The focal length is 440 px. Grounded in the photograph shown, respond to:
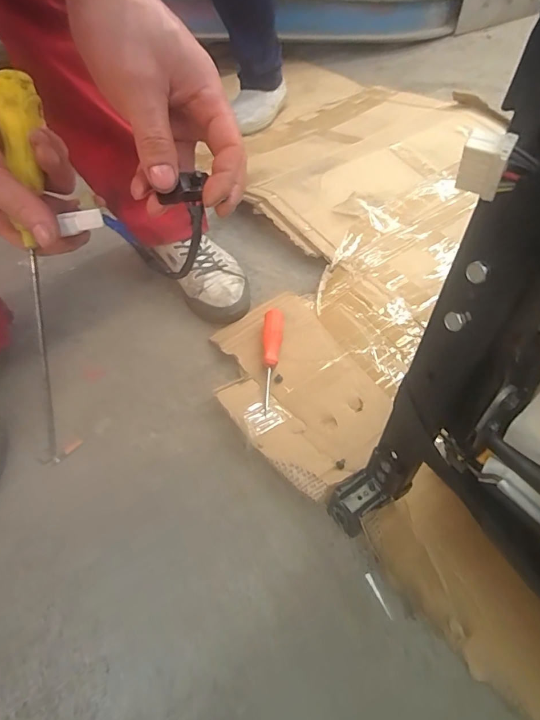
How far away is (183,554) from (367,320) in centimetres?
41.2

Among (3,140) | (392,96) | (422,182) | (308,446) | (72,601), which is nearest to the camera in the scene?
(3,140)

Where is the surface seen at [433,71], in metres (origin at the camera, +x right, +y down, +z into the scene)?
(0.557, -0.984, 1.499)

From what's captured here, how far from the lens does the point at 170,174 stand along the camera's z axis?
302 mm

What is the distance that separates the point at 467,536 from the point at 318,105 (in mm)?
1160

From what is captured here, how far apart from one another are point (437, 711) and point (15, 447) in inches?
21.34

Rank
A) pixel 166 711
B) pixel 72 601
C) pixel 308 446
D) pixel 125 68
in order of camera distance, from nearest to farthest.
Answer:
pixel 125 68
pixel 166 711
pixel 72 601
pixel 308 446

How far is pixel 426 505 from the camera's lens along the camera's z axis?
49.8 centimetres

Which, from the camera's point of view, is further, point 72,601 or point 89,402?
point 89,402

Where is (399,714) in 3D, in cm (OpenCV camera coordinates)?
(11.6, 31.9, 39.4)

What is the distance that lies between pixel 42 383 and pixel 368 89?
118.7 cm

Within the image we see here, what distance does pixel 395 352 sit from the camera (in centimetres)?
63.5

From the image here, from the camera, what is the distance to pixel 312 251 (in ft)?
2.528

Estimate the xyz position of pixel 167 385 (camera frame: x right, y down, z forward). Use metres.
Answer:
(-0.145, 0.037, 0.624)

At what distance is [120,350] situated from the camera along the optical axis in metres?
0.654

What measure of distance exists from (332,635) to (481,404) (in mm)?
271

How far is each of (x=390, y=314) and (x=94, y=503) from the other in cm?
48.6

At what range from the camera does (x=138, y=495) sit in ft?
1.708

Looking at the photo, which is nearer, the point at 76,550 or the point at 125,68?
the point at 125,68

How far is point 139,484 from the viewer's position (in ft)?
1.730

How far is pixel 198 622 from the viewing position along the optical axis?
0.440 metres

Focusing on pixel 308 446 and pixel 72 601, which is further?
pixel 308 446

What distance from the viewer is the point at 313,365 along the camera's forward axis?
0.628 meters
